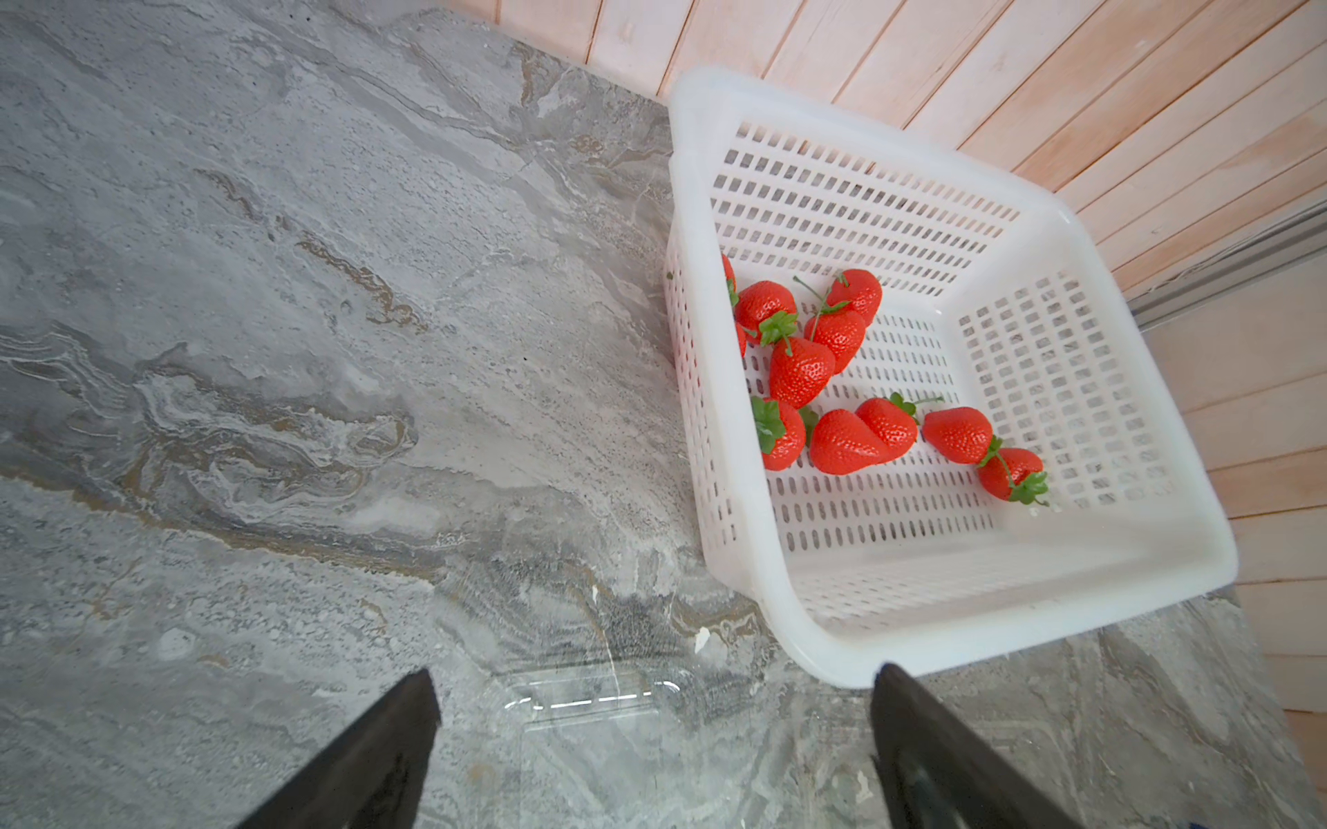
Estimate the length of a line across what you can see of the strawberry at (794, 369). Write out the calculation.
Physical size: about 3.7 cm
Edges: (771, 358), (826, 386)
Apparent size = sqrt((826 - 771)^2 + (386 - 358)^2) = 62 px
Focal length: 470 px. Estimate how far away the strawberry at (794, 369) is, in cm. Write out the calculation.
Distance = focal length * physical size / apparent size = 470 * 3.7 / 62 = 28.0 cm
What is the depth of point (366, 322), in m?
0.230
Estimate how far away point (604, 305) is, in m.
0.287
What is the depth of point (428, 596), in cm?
20.3
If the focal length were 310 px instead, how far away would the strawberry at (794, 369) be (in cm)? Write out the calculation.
Distance = focal length * physical size / apparent size = 310 * 3.7 / 62 = 18.5 cm
